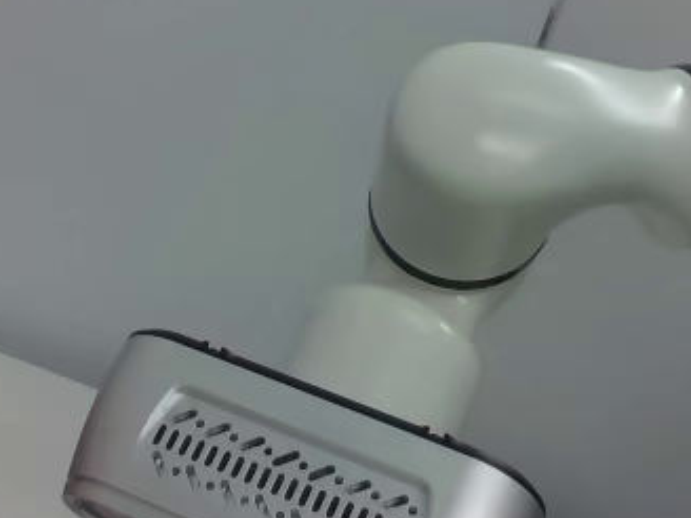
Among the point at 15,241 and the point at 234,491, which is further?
the point at 15,241

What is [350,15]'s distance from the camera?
894 millimetres

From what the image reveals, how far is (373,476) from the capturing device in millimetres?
343

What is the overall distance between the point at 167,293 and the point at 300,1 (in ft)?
0.763

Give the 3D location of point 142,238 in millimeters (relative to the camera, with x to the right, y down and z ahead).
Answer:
(-149, -15, 931)

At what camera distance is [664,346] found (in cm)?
92.1

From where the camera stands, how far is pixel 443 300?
415 mm

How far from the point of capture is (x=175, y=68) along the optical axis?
0.907 m

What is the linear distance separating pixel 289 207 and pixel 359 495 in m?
0.590

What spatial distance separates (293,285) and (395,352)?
0.533 meters

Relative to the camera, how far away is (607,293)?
91.7cm

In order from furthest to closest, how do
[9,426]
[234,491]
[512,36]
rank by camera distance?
[512,36] > [9,426] > [234,491]

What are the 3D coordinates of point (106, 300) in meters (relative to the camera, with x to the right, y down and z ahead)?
(-0.177, 0.031, 0.941)

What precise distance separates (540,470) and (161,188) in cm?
34.0

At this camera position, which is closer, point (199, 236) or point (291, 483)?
point (291, 483)

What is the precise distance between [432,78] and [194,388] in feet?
0.398

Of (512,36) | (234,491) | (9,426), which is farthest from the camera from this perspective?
(512,36)

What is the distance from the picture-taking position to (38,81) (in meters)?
0.914

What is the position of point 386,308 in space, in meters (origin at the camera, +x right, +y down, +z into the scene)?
(0.013, 0.016, 0.410)

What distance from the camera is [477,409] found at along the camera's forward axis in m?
0.938

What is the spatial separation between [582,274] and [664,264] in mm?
55

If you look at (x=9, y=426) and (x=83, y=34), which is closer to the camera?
(x=9, y=426)

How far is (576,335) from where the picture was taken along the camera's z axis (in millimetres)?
924
